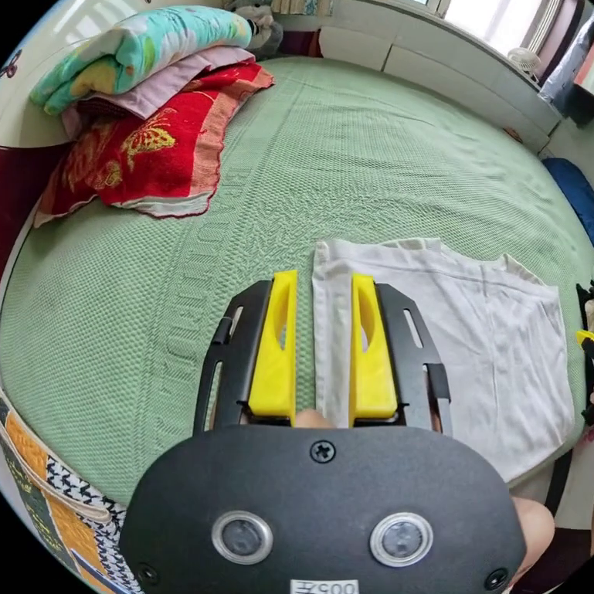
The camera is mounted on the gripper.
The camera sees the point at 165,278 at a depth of 23.9 centimetres.
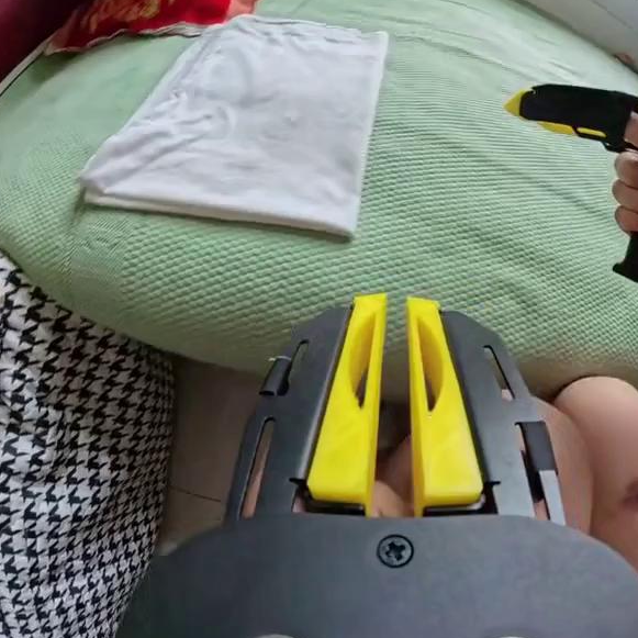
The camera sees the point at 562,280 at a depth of 23.4 centimetres.
